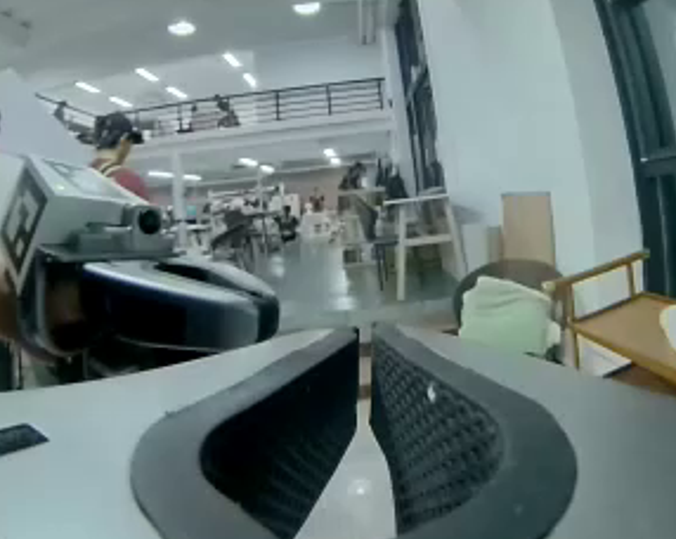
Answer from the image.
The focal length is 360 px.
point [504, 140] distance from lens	1900 mm
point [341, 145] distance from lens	3816 mm
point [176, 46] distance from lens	2682 mm
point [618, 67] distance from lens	1089 mm
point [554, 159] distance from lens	1425 mm
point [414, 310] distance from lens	2473 mm
